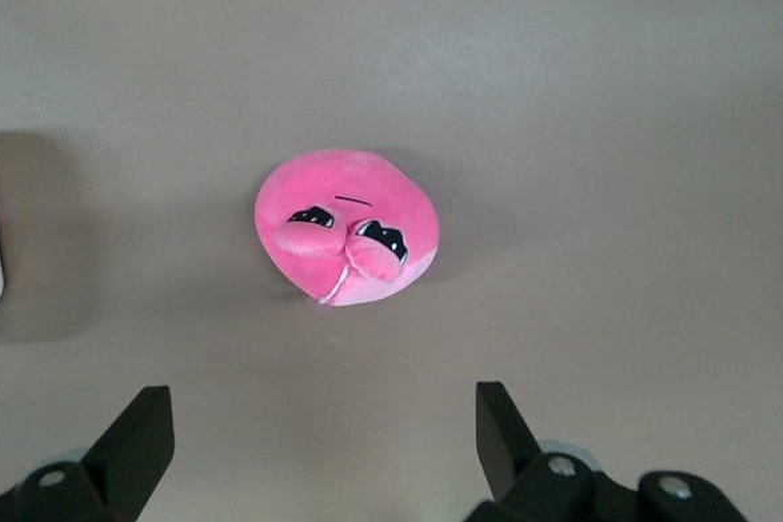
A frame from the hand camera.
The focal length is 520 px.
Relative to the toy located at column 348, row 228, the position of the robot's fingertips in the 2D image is lower.
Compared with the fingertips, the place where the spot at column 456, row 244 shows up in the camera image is higher.
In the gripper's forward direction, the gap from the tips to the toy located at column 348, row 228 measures 29.1 centimeters.
